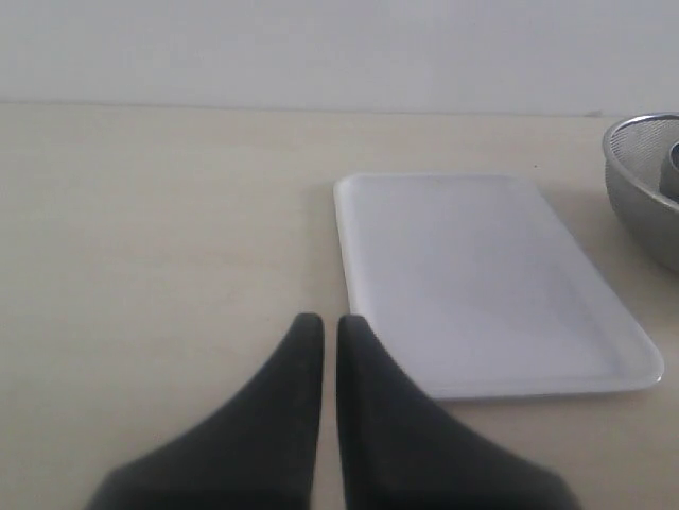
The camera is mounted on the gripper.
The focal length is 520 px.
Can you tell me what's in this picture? A shallow white tray sits on a light tabletop, with part of a grey bowl holding something dark at the right edge and two dark gripper fingers at the bottom.
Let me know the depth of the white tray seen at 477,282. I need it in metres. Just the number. 0.399
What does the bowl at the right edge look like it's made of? It looks like metal mesh.
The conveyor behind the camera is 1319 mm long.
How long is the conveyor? The conveyor is 1319 mm long.
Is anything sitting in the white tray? No, the tray is empty.
